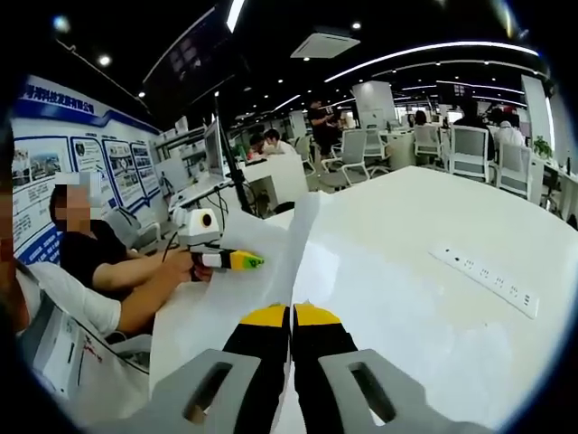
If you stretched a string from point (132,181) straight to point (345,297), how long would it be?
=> 11.1 feet
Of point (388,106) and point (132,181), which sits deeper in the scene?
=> point (388,106)
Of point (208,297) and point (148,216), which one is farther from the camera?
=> point (148,216)
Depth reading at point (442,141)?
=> 7.9 feet
